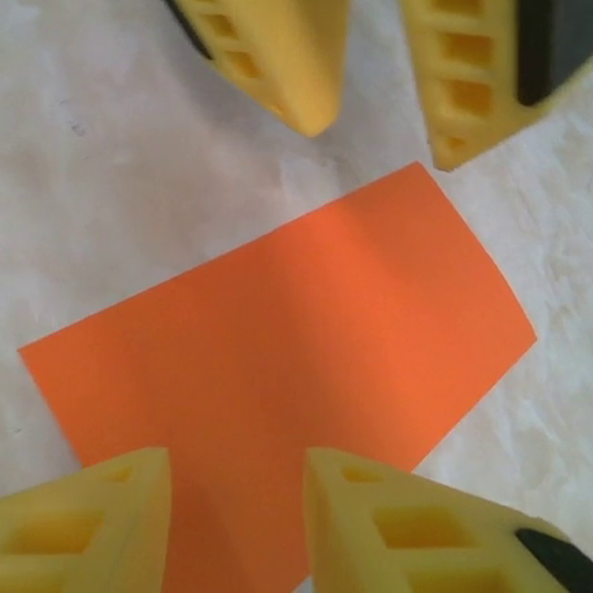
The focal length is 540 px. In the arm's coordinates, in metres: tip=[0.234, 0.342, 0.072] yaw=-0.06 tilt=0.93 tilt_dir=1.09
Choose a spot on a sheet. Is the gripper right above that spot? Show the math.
Sheet: pixel (291, 332)
Going straight down, the gripper lands at: (122, 477)
Offset right in the picture ≈ 0.056 m
Offset up in the picture ≈ 0.047 m
Picture right, in the arm's axes = (cos(yaw), sin(yaw)) = (cos(-0.06), sin(-0.06)) = (0.998, -0.060)
Picture up, in the arm's axes = (-sin(yaw), cos(yaw)) = (0.060, 0.998)
Move = offset right × picture right + offset up × picture up = 0.056 × (0.998, -0.060) + 0.047 × (0.060, 0.998) = (0.059, 0.044) m
Target = tip + move = (0.234, 0.342) + (0.059, 0.044) = (0.293, 0.386) m
Distance to move = √(0.059² + 0.044²) = 0.074 m
Lined up (within 0.02 m)? 0.074 ≥ 0.02, so no
